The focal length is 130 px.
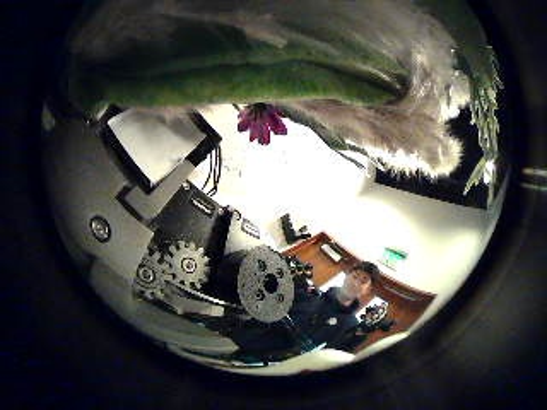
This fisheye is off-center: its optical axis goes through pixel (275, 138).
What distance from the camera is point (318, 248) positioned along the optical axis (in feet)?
3.74

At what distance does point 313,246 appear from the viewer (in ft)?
3.83

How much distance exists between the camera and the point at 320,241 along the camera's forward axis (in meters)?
1.22
